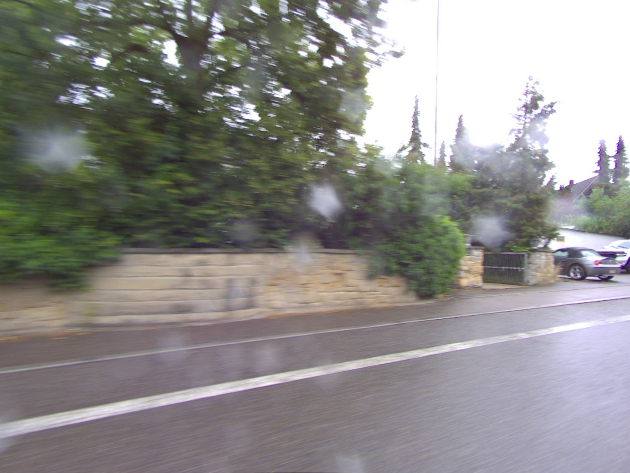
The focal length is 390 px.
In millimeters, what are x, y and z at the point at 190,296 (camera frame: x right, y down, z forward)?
(-1995, 913, 6106)

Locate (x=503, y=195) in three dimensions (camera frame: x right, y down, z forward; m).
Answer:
(7.45, -1.55, 15.68)

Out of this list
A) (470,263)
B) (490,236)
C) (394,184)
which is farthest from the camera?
(490,236)

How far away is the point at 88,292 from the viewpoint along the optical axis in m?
5.57

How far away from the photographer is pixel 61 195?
536 centimetres

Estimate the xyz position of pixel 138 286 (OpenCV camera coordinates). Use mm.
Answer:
(-2687, 728, 5780)

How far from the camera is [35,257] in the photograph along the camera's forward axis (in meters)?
5.07

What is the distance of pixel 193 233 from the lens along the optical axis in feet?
20.9

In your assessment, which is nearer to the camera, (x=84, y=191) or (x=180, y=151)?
(x=84, y=191)

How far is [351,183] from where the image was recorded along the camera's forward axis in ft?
25.1

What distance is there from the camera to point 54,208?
17.8 ft

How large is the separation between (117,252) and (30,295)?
129 centimetres

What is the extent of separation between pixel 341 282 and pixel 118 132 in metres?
4.93

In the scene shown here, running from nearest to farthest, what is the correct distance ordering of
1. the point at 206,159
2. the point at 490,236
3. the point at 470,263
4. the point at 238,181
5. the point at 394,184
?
the point at 206,159
the point at 238,181
the point at 394,184
the point at 470,263
the point at 490,236

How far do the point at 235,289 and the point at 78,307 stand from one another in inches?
92.4

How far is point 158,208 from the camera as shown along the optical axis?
5.92 meters

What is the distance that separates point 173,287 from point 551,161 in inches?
605

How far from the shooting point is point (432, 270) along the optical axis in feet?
29.1

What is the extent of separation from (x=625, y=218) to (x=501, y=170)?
52.7 ft

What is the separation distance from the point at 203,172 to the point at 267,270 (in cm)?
205

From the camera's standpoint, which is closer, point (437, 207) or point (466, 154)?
point (437, 207)

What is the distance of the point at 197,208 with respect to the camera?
6.30 meters

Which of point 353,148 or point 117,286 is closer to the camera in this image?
point 117,286
